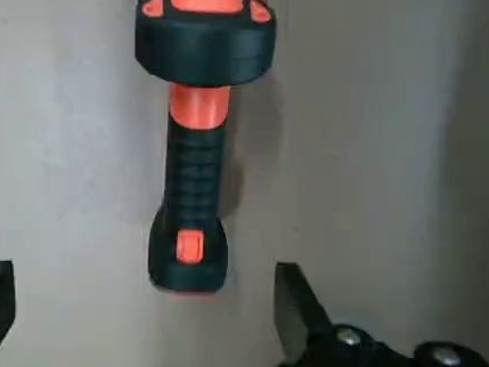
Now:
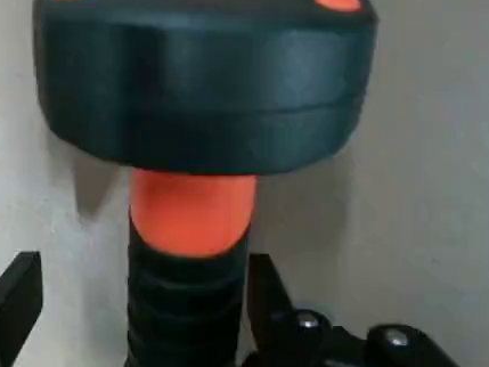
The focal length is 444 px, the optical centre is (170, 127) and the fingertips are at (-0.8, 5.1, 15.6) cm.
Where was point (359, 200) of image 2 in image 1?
[285, 119]
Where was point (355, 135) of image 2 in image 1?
[272, 73]
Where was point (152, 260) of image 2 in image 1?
[180, 130]
